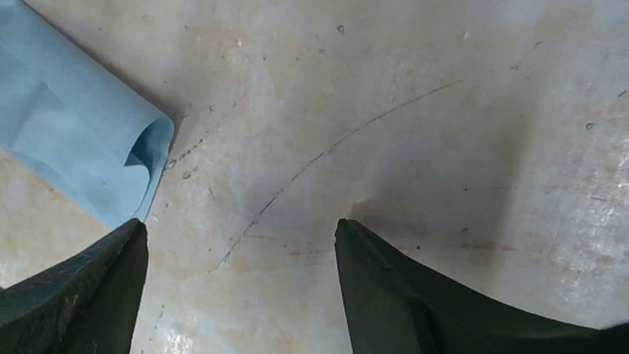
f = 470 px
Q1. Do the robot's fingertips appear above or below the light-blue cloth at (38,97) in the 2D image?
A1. Below

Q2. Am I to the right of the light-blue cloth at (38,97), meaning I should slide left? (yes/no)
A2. Yes

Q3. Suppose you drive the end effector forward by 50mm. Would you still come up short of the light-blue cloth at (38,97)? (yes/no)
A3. Yes

